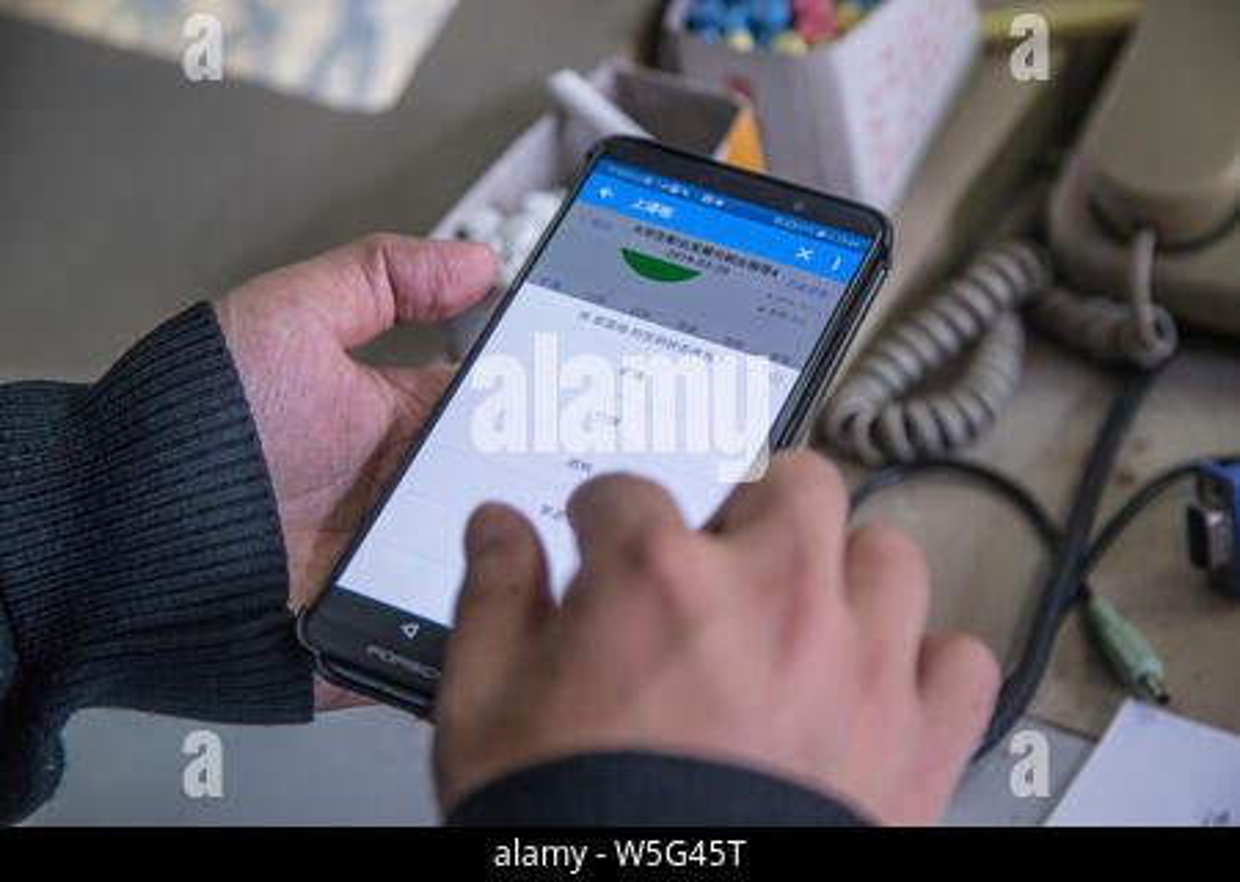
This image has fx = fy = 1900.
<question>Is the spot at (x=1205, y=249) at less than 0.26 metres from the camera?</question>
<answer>No</answer>
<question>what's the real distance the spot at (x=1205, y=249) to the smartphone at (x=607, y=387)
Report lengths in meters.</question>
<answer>Around 0.188 metres</answer>
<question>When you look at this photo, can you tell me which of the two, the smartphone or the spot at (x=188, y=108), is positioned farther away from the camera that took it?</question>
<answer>The spot at (x=188, y=108)</answer>
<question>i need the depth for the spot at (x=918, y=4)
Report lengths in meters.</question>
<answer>Around 0.558 metres</answer>
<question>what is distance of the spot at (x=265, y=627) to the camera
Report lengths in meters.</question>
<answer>Around 0.437 metres</answer>
